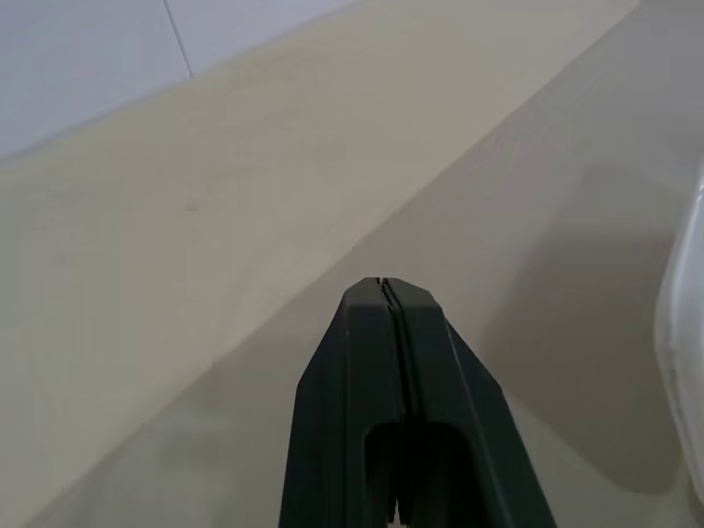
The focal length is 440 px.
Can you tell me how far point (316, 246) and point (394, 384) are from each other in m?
0.21

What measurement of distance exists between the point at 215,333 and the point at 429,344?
0.18 metres

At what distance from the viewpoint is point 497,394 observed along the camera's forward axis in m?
0.06

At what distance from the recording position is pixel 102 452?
182 mm

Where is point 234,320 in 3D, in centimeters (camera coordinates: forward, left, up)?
(23.3, 6.3, -2.9)

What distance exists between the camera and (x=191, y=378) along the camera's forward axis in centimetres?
20.7

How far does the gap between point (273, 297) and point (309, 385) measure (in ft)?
0.60

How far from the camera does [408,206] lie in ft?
0.95

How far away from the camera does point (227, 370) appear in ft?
0.69

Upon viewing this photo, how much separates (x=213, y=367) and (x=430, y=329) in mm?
166

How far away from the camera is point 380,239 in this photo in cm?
27.0

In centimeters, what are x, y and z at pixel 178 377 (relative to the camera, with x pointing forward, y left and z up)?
(20.8, 8.3, -5.4)

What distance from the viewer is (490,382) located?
64 mm

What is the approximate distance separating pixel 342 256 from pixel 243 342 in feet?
0.26

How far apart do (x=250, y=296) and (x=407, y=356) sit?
0.19 meters

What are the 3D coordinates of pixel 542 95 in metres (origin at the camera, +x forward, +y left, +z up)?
(0.397, -0.176, 0.158)

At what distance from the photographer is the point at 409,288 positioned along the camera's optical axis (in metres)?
0.08

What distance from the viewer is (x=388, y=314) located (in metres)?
0.07
